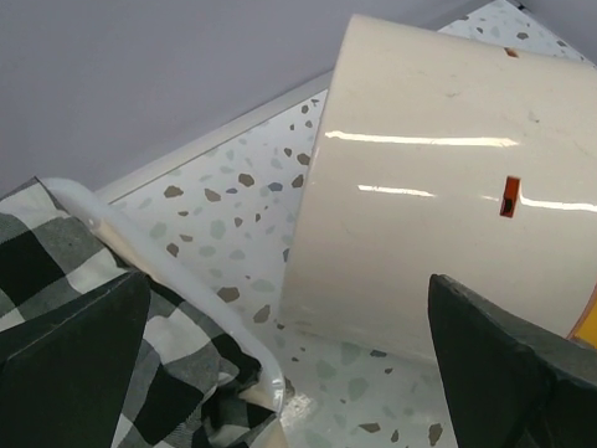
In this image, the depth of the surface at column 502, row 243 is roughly 25.3 cm.
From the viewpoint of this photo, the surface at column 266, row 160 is 54.1 cm away.
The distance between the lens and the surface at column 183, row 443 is 26.8 cm.
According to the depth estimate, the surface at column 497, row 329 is 9.7 cm from the camera.
